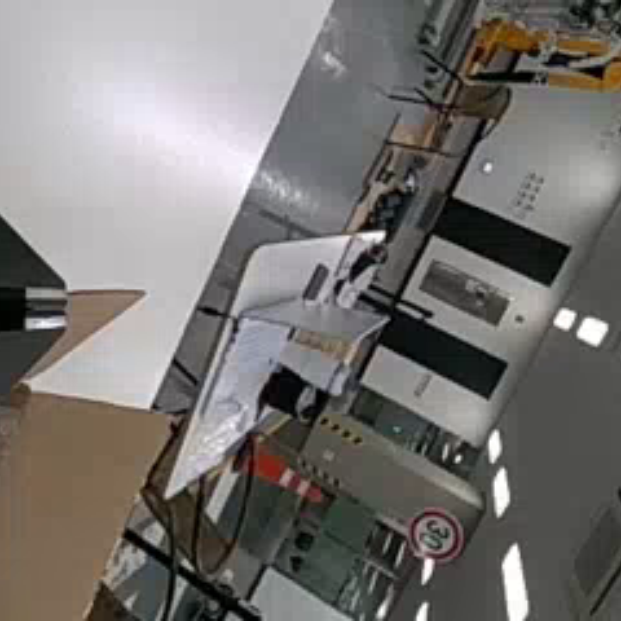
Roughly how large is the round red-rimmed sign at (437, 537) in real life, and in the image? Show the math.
Actual size ≈ 43.6 cm
Edge pixels: (416, 517), (455, 555)
Size in the image = √((455 − 416)² + (555 − 517)²) = 54 px
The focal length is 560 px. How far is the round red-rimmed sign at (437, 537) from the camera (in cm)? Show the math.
Depth = focal length × actual size ÷ size in the image = 560 × 43.6 ÷ 54 = 452.1 cm
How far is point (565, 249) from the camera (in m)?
9.427
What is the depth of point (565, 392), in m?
6.823
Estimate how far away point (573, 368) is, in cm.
701.3
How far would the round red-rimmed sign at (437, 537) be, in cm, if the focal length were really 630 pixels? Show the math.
Depth = focal length × actual size ÷ size in the image = 630 × 43.6 ÷ 54 = 508.7 cm
